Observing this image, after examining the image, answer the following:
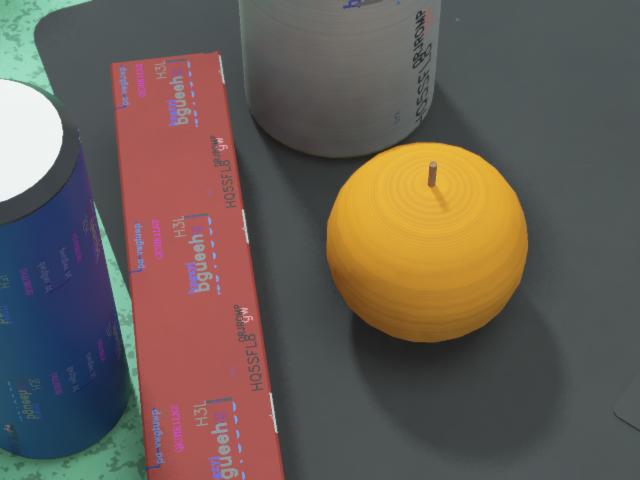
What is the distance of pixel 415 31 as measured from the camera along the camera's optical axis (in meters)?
0.515

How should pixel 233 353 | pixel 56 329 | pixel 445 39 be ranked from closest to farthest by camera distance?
pixel 56 329 < pixel 233 353 < pixel 445 39

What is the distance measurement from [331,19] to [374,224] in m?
0.076

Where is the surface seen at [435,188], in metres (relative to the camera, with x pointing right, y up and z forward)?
(0.037, 0.017, 0.470)

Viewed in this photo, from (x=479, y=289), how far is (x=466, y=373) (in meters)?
0.044

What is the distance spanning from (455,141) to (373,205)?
0.102 meters

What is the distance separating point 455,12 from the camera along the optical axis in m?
0.605

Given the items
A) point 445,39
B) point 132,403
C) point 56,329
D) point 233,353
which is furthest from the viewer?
point 445,39

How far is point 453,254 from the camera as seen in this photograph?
463mm

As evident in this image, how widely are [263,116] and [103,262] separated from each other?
5.41 inches

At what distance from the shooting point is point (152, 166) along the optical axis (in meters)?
0.501

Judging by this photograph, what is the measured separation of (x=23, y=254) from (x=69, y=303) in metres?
0.033

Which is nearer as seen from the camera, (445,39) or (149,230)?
(149,230)

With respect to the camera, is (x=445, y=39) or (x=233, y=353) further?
(x=445, y=39)

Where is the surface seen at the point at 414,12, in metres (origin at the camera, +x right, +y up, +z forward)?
(0.033, 0.079, 0.506)

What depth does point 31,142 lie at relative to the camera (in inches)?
15.40

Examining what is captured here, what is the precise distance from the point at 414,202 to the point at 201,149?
0.083 m

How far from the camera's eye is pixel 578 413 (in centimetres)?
49.2

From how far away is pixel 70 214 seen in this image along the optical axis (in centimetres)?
39.8

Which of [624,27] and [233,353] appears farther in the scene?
[624,27]

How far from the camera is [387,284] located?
468mm

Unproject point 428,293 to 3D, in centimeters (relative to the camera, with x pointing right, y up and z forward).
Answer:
(3.5, -1.7, 46.6)

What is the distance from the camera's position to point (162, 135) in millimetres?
510
